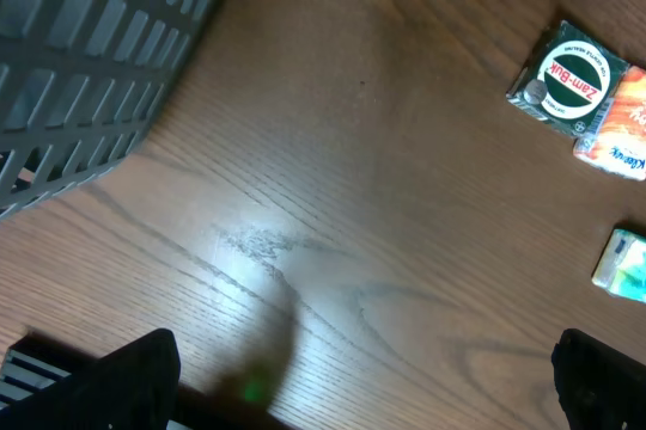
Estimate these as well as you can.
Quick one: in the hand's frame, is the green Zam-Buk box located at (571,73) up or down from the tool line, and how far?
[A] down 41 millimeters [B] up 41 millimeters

B

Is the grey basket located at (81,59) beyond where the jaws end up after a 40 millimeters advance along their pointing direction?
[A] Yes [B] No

A

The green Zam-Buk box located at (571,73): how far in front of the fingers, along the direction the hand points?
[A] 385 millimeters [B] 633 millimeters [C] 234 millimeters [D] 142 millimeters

C

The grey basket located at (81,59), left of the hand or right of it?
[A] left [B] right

A

